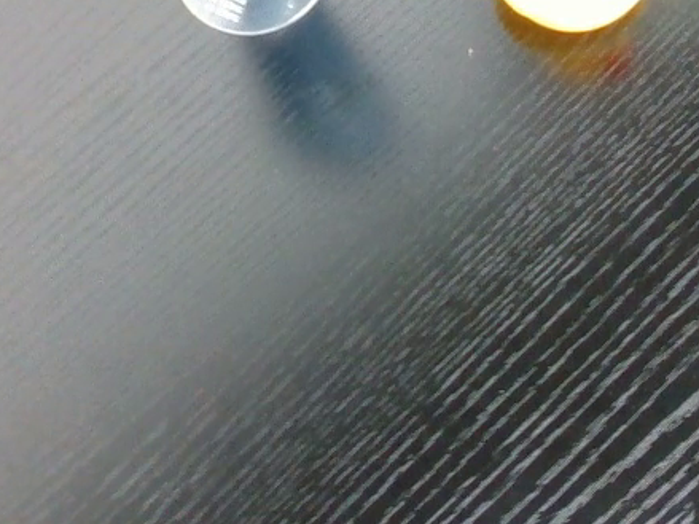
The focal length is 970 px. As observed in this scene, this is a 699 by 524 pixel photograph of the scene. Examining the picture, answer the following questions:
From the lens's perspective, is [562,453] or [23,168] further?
[23,168]

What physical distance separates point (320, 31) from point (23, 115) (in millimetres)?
102

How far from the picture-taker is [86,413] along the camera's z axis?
0.968ft

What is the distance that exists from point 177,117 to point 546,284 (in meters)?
0.131

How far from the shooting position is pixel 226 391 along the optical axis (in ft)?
0.952

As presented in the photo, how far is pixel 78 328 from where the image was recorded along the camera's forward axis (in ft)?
0.996

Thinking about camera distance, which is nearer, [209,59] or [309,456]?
[309,456]

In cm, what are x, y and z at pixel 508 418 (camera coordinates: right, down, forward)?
(4.6, 4.5, 27.4)

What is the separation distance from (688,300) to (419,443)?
88 millimetres

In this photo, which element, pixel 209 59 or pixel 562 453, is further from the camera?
pixel 209 59

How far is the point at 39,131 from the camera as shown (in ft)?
1.069

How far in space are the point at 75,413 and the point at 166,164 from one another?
0.271ft

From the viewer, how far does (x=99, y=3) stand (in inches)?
13.28

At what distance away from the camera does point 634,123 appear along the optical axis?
29.5cm

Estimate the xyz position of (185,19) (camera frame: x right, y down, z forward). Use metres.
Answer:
(-0.055, -0.081, 0.331)

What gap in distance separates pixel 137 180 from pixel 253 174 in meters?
0.038

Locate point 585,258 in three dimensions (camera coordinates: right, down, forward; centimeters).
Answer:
(7.0, -0.1, 28.5)

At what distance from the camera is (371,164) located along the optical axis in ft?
0.999

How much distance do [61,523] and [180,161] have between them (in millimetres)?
116

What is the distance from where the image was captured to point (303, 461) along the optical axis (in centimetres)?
28.0

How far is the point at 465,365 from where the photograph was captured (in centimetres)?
28.1
